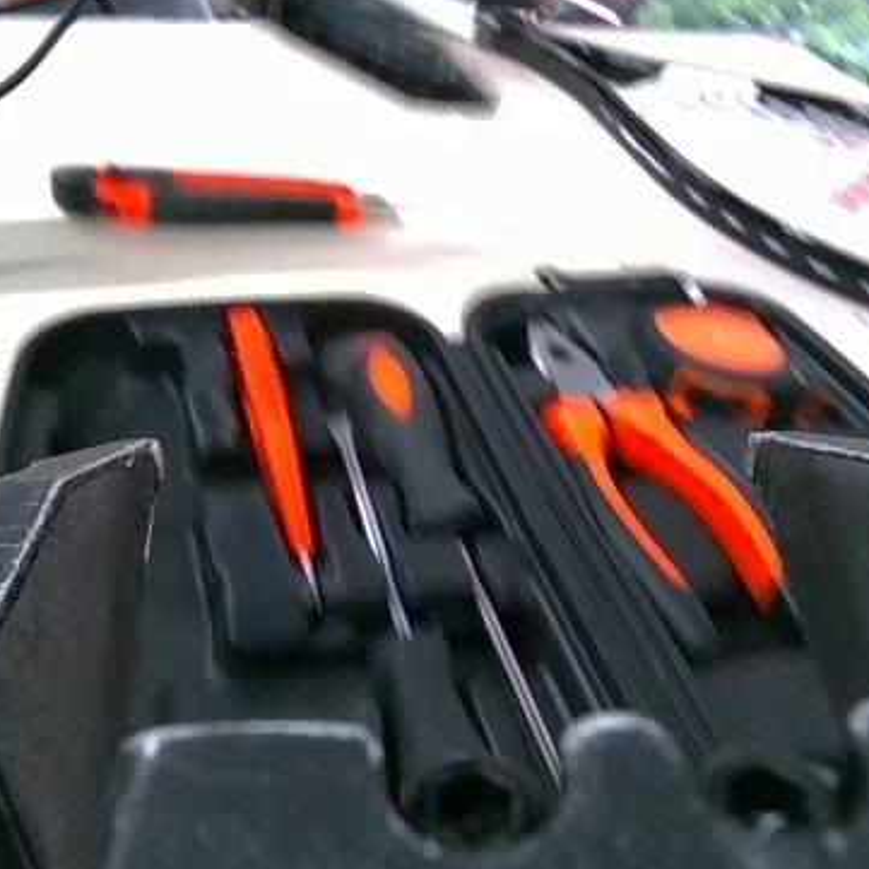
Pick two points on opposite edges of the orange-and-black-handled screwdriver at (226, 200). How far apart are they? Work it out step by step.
True size ≈ 15.6 cm
Edges: (53, 192), (389, 208)
Apparent size = √((389 − 53)² + (208 − 192)²) = 336 px
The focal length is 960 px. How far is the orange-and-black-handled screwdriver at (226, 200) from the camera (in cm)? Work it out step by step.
Distance from the camera = focal length × true size / apparent size = 960 × 15.6 / 336 = 44.6 cm
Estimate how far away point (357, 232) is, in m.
0.449
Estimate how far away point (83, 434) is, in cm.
28.4
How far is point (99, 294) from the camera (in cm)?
37.3
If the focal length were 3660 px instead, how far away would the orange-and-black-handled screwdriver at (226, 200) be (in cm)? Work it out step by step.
Distance from the camera = focal length × true size / apparent size = 3660 × 15.6 / 336 = 169.9 cm
